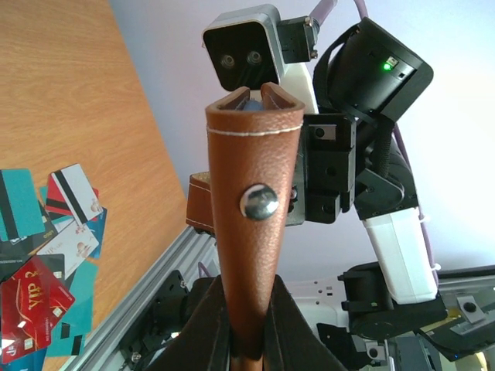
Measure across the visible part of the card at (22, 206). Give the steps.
Actual size ~ 8.6 cm
Edge pixels: (22, 169), (22, 236)
Size in the image = 236 - 169 = 67 px
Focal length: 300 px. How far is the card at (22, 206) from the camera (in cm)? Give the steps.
Depth = focal length * actual size / size in the image = 300 * 8.6 / 67 = 38.5 cm
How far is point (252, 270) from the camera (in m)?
0.06
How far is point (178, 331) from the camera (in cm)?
52.3
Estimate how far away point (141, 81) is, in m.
0.71
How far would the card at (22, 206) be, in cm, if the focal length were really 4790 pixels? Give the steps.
Depth = focal length * actual size / size in the image = 4790 * 8.6 / 67 = 614.8 cm
